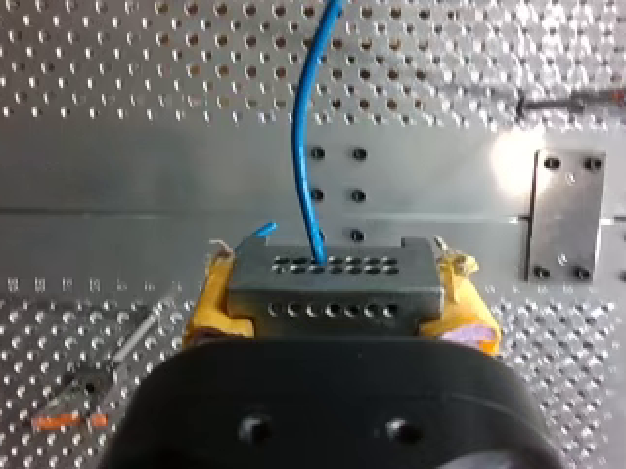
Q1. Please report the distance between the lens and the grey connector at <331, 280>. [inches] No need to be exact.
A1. Roughly 5 in.

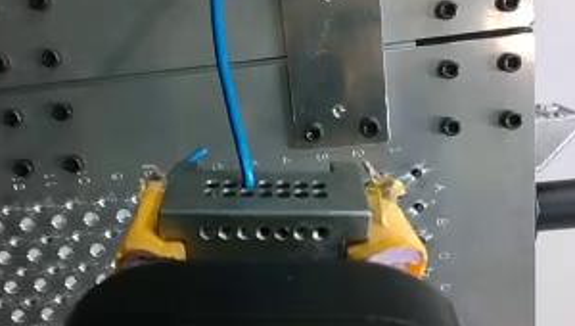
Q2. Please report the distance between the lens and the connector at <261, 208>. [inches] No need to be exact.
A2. Roughly 5 in.

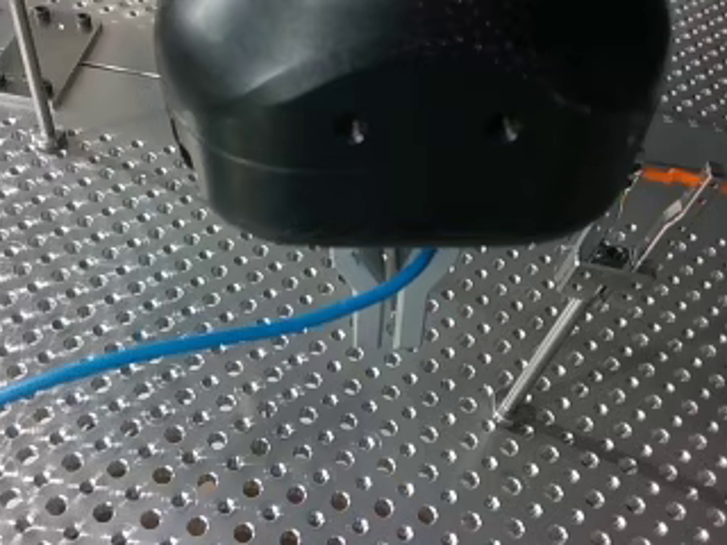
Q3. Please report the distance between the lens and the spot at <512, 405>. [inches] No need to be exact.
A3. Roughly 13 in.

